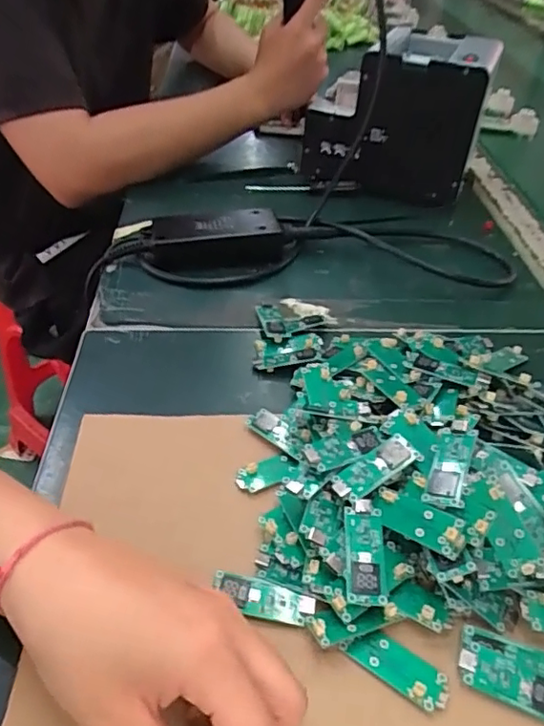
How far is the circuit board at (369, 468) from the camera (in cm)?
30.9
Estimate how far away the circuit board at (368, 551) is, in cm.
28.8
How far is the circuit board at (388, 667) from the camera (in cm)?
26.7
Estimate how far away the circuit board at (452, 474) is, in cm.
30.3
